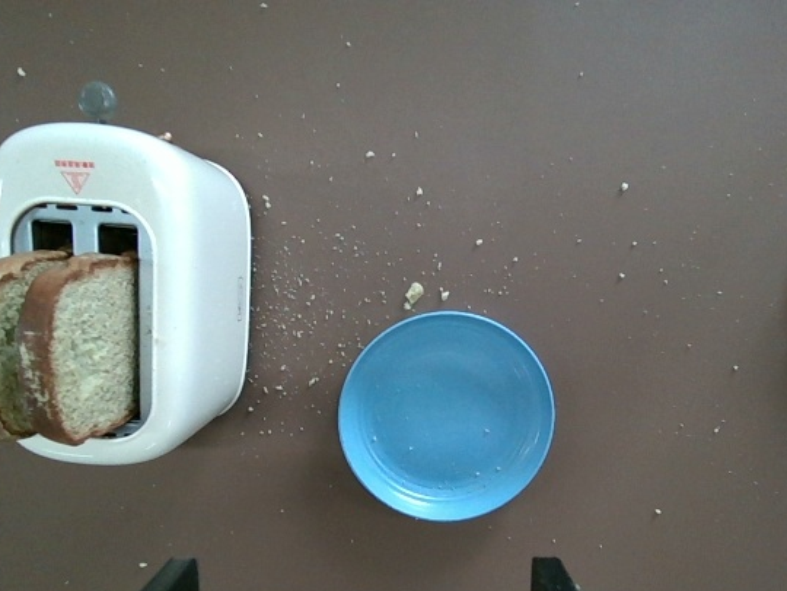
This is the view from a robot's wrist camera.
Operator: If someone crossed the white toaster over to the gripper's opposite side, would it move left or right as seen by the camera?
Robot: Right.
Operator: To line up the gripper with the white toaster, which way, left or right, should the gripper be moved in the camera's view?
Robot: Left.
